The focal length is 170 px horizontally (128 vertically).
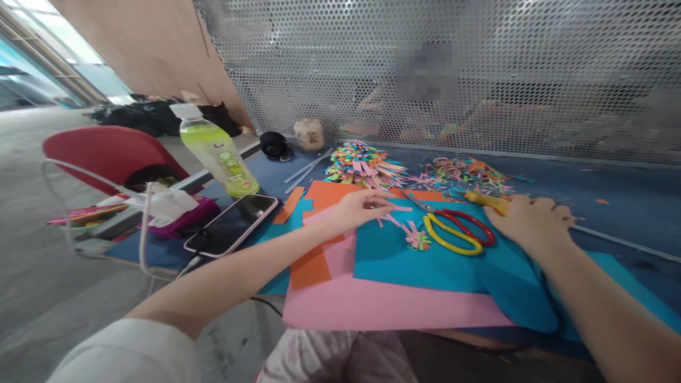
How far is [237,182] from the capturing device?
13.02 inches

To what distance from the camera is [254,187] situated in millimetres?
364

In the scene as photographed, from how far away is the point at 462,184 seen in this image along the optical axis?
1.359 feet

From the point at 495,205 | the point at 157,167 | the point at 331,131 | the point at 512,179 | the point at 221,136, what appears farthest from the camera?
the point at 157,167

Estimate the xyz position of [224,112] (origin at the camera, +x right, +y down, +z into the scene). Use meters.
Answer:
(-1.689, -1.504, 2.356)

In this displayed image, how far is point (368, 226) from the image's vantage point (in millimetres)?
299

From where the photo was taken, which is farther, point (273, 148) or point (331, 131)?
point (331, 131)

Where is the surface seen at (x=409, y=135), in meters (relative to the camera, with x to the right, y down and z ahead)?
(0.238, -0.277, 0.603)

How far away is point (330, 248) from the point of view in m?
0.26

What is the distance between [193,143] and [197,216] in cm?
16.4

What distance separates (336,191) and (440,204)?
22.1cm

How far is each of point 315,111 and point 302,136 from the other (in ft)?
0.67

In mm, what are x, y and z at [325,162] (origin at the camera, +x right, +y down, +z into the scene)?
(-53, -121, 497)

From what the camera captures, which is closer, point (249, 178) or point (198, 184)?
point (249, 178)

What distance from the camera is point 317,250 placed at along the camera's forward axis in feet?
0.86

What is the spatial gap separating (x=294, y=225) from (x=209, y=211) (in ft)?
0.56

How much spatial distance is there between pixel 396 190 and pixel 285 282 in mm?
305

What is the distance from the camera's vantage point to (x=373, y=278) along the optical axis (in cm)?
22.2

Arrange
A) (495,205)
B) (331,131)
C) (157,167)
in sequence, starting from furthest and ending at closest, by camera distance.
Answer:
(157,167) → (331,131) → (495,205)

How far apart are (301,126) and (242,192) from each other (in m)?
0.29

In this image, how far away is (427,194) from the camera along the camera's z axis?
377mm

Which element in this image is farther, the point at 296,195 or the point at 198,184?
the point at 198,184

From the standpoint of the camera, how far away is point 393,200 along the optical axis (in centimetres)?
35.2
